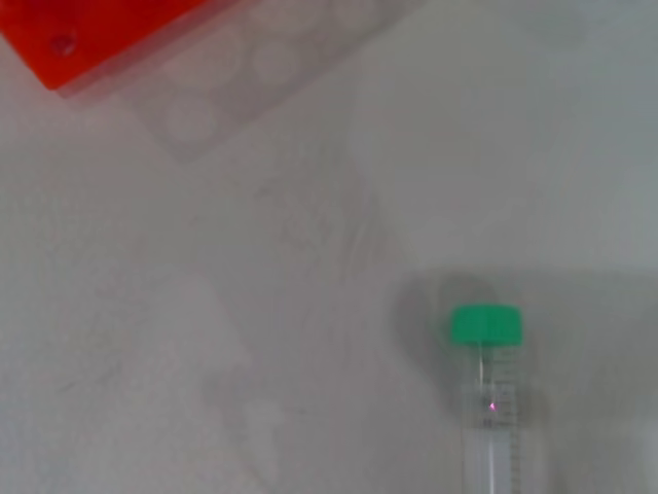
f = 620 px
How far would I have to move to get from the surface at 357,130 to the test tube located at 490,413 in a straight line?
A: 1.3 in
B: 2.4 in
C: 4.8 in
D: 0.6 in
C

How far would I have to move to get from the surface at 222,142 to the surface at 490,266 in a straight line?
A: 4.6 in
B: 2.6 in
A

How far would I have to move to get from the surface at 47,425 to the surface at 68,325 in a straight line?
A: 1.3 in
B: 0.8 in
A

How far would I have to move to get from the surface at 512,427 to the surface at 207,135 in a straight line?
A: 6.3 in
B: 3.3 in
A

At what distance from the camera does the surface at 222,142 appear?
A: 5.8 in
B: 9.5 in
B

